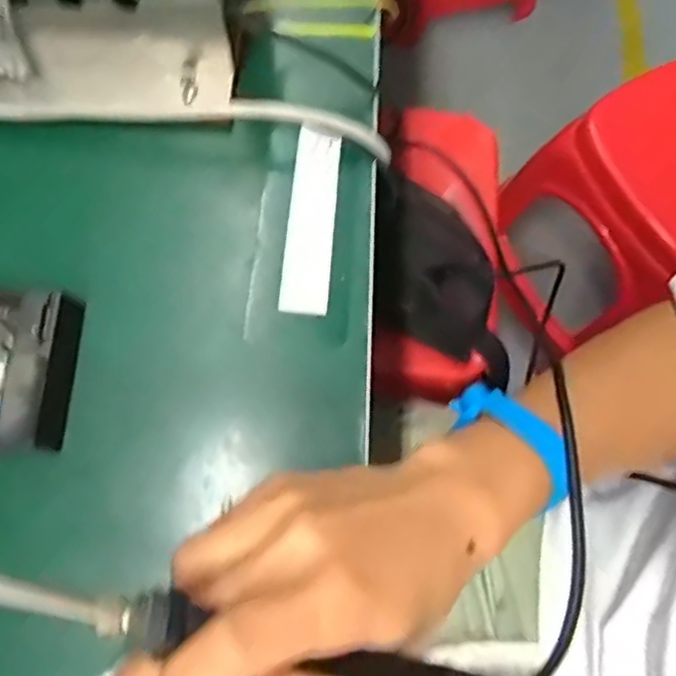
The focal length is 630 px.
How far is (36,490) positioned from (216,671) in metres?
0.150

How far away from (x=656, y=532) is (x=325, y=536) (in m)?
0.300

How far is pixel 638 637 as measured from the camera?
442mm

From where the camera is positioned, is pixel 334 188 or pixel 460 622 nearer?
pixel 334 188

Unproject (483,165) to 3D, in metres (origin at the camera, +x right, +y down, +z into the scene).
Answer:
(0.154, -0.187, 0.663)

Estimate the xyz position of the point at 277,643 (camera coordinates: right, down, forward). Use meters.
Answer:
(-0.021, 0.094, 0.223)

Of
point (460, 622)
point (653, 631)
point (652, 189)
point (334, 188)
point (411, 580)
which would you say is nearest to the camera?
point (411, 580)

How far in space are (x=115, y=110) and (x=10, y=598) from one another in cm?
23.9

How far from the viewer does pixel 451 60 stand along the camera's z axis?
3.863ft

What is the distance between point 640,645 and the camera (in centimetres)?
43.9

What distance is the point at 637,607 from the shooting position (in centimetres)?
45.1

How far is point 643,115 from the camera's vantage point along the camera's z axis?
72.4 cm

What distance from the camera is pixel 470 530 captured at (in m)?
0.296

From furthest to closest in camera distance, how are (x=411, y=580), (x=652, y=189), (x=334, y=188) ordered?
(x=652, y=189) > (x=334, y=188) > (x=411, y=580)

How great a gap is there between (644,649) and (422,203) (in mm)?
370

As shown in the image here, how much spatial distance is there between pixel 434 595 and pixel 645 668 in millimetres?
223

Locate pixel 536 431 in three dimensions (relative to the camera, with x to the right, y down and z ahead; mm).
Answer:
(95, 42, 330)

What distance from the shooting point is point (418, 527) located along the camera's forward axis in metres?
0.282

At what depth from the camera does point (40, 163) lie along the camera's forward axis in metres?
0.373

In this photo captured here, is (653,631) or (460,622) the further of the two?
(460,622)

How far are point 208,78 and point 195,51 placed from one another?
2.2 cm

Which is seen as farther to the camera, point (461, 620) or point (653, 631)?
point (461, 620)

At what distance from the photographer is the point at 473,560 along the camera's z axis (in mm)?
295
